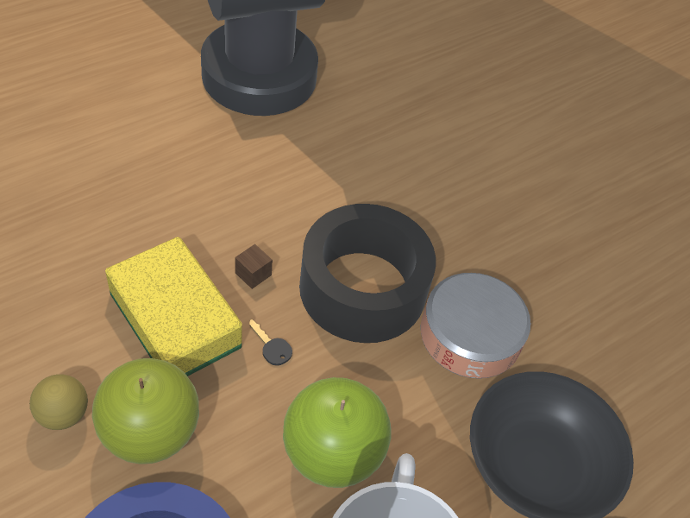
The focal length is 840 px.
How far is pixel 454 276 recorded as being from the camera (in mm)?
694

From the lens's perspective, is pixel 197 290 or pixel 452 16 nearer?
pixel 197 290

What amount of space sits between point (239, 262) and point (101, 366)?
13.7cm

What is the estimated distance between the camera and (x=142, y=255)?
67.6 cm

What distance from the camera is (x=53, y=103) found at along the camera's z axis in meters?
0.817

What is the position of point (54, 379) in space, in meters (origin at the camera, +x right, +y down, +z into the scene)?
(-0.206, 0.085, 0.598)

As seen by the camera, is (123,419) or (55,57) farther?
(55,57)

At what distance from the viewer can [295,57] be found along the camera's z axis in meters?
0.840

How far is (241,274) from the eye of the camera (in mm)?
708

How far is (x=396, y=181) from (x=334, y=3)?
0.274 m

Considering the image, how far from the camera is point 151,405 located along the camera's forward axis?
1.848 ft

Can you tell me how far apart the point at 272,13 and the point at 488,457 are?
431 mm

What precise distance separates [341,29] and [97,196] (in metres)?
0.342

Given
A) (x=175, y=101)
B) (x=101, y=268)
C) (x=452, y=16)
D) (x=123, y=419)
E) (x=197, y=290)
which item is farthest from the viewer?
(x=452, y=16)

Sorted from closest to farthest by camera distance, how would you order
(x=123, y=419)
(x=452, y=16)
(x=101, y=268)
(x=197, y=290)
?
(x=123, y=419), (x=197, y=290), (x=101, y=268), (x=452, y=16)

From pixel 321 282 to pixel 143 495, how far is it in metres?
0.205

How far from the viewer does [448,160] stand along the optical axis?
2.702 ft

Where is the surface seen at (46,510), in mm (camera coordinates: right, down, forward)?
(-206, 173, 580)

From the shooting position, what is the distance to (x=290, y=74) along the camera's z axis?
823mm

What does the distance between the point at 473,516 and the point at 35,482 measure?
1.022 feet

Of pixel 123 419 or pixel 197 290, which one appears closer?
pixel 123 419

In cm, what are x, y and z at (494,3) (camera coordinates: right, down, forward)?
(17.5, -29.8, 98.7)

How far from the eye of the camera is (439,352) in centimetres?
66.7
